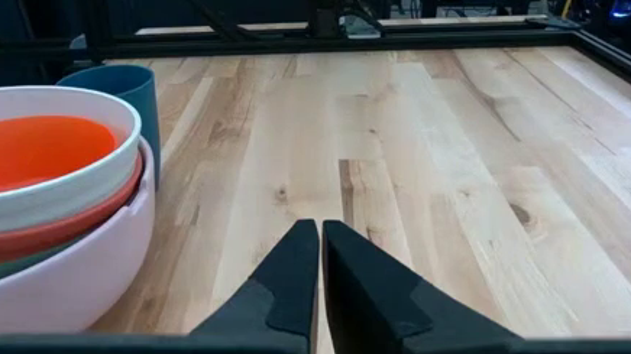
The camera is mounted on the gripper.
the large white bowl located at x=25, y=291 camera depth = 19.4 centimetres
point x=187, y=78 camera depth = 64.7 centimetres
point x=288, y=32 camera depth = 77.0 centimetres
